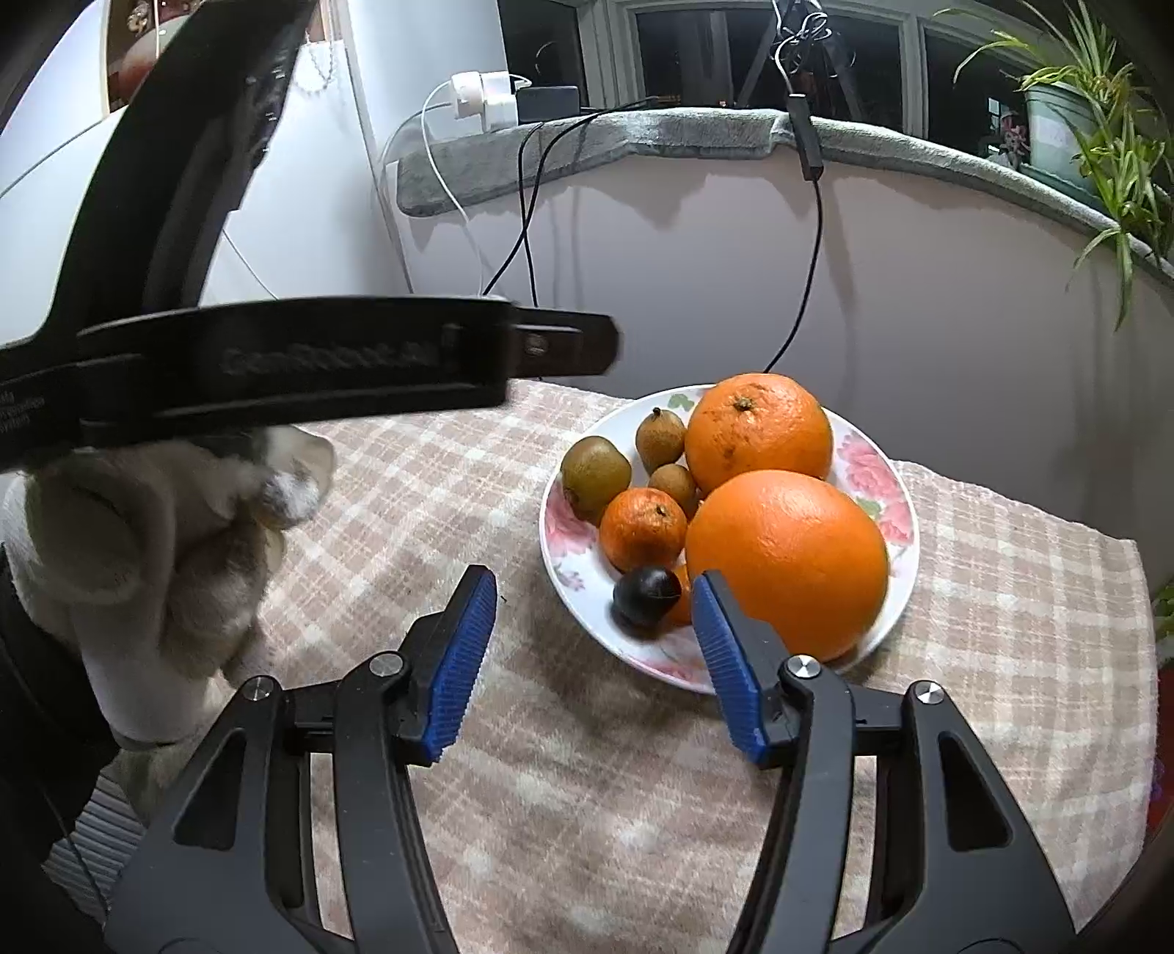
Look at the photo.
The small mandarin at (644, 530) is offset from the kiwi at (596, 467), in the camera's directions, by 2 cm right, 3 cm down and 1 cm back.
If the flowered white plate at (899, 507) were picked up and set down at the kiwi, it would have traveled across the image to the left.
With respect to the dark plum, the flowered white plate at (899, 507) is positioned to the right in the frame.
